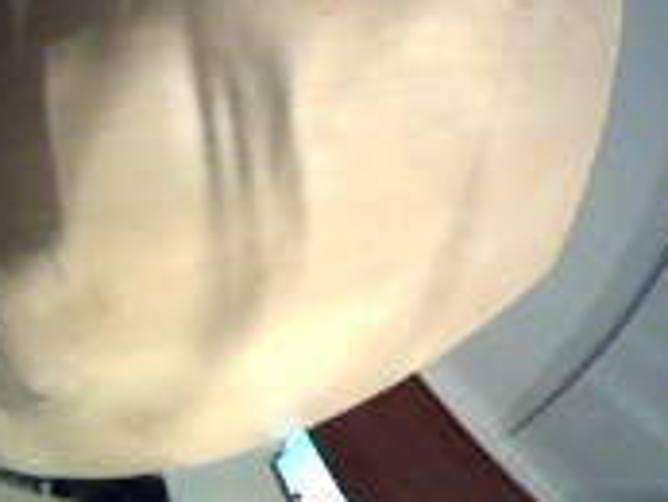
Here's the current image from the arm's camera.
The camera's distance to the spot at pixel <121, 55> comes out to 1.6 inches.
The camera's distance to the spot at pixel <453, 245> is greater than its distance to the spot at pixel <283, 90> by 2.9 inches.
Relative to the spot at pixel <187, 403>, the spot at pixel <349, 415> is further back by 48.7 inches.
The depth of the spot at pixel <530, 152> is 5.0 inches.
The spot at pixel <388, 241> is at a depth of 4.3 inches.
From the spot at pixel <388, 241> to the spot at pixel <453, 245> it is 1.8 inches.
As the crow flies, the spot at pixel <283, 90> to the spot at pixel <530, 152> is 5.4 inches.
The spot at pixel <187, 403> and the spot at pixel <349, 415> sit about 56.8 inches from each other.
